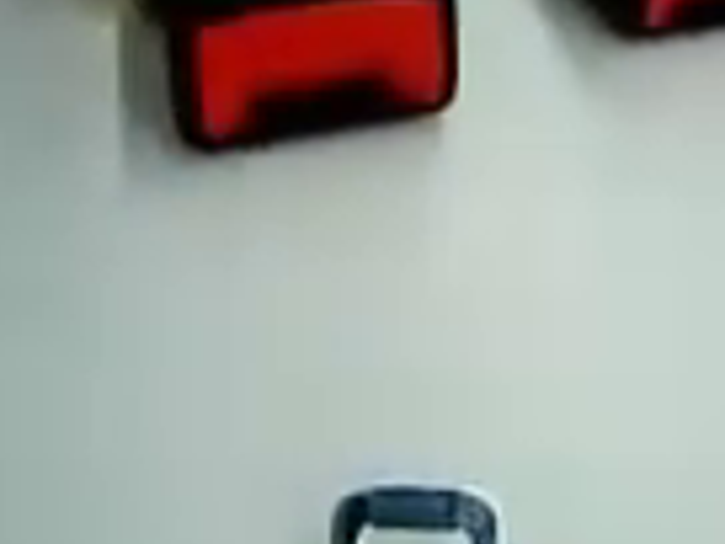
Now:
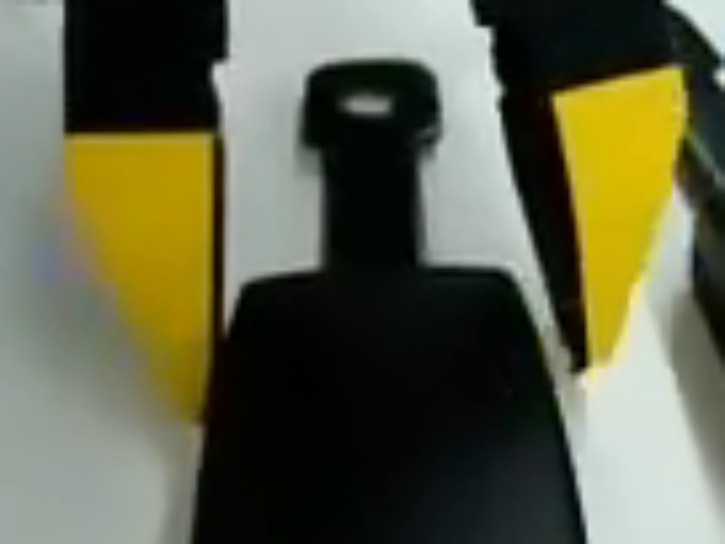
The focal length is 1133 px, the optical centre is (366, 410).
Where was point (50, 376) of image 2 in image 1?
out of view
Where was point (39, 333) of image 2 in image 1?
out of view
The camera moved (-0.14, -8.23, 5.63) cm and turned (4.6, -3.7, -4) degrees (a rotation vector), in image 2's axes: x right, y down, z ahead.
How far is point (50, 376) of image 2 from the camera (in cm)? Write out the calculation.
Match in image 1: out of view, so can't triangulate
Depth ≈ 20.1 cm
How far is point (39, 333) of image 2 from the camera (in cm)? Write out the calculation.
Match in image 1: out of view, so can't triangulate
Depth ≈ 20.7 cm
